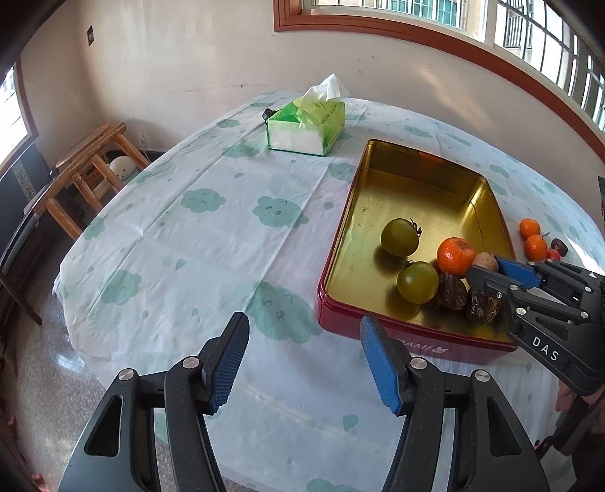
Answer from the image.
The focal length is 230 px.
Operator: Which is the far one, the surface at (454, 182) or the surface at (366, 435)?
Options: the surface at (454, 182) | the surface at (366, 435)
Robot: the surface at (454, 182)
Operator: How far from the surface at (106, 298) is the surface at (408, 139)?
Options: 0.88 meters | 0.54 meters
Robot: 0.54 meters
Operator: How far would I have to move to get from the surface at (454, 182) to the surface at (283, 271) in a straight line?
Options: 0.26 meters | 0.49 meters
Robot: 0.26 meters
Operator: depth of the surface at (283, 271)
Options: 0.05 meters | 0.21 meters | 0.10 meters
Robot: 0.21 meters
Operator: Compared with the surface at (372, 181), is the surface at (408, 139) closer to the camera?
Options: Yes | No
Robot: No
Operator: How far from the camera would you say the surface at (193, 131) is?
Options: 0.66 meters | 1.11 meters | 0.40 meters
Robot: 1.11 meters
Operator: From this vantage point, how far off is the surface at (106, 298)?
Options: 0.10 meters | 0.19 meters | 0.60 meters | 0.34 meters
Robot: 0.19 meters
